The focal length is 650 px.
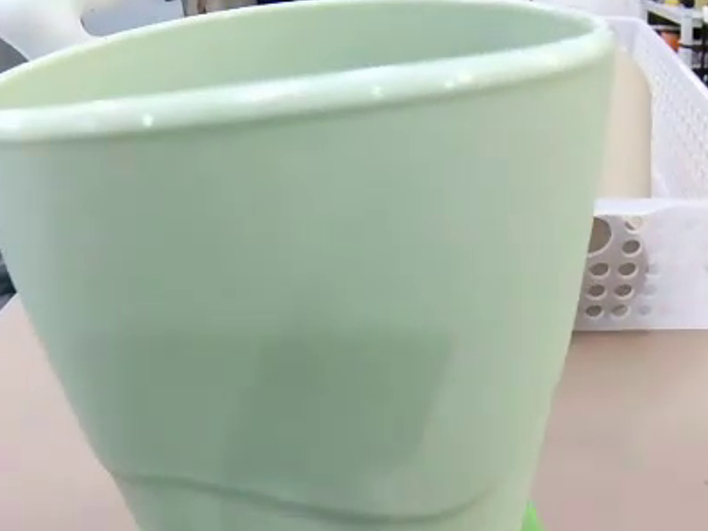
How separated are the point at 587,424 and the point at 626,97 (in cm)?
17.0

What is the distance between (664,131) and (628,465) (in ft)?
0.889

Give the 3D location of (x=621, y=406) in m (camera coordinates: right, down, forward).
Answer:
(0.106, 0.054, 0.237)

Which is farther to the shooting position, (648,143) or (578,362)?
(648,143)

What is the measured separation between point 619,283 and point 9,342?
0.323 meters

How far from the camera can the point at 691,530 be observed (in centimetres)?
17.9

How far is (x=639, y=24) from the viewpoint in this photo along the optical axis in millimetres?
423

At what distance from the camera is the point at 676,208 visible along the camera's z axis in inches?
8.90

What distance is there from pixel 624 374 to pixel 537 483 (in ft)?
0.241

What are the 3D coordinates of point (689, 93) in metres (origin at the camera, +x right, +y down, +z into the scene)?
(0.193, -0.102, 0.333)

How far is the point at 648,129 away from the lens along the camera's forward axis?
30.3 cm

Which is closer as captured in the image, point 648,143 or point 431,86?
point 431,86

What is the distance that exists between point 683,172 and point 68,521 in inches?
14.64

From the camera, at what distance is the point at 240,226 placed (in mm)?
57

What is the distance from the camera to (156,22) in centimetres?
365.7

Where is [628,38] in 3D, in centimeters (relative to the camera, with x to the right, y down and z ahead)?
(20.4, -17.3, 43.8)

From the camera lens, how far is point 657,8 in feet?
8.817

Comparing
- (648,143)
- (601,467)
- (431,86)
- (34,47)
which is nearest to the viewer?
(431,86)

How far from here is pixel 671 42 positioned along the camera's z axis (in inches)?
102.14

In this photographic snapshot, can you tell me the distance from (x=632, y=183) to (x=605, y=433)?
12.5 centimetres

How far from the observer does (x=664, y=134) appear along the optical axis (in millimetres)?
396

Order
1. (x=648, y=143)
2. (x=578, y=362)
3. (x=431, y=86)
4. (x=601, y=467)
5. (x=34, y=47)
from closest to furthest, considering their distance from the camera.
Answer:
(x=431, y=86) < (x=601, y=467) < (x=578, y=362) < (x=648, y=143) < (x=34, y=47)

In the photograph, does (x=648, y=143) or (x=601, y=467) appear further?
(x=648, y=143)
